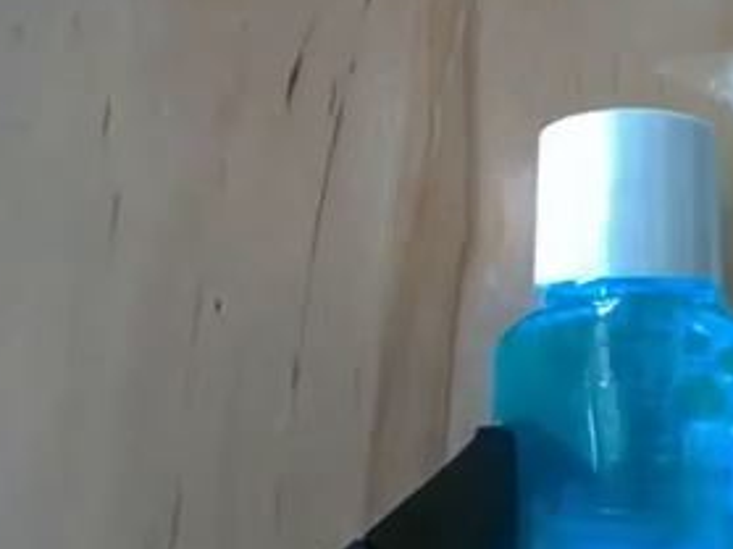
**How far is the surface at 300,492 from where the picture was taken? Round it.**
~12 cm

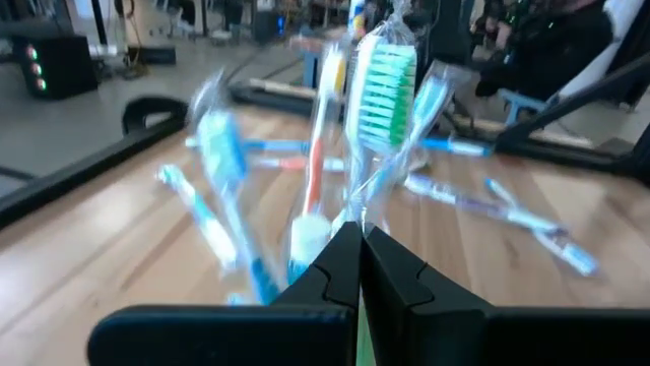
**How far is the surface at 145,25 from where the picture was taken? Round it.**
~447 cm

